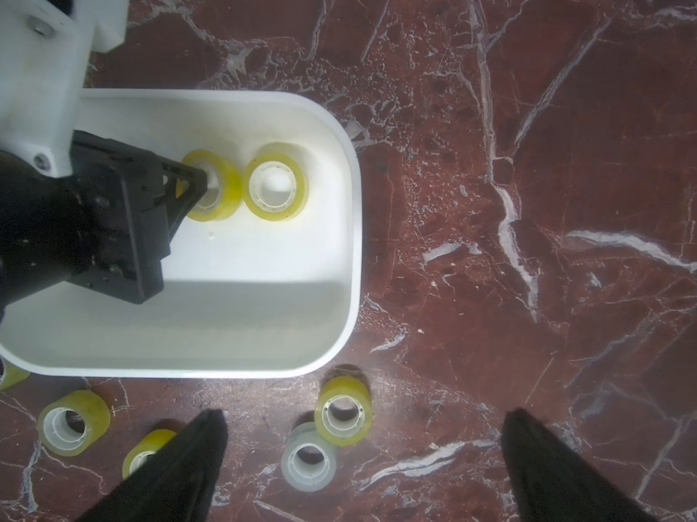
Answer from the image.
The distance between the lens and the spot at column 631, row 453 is 10.2 in.
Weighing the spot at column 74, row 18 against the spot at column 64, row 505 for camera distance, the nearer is the spot at column 74, row 18.
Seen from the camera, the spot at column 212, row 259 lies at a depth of 9.8 in.
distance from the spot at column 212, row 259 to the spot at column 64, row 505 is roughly 10.2 in
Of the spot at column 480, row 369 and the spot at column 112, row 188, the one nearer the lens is the spot at column 112, row 188.
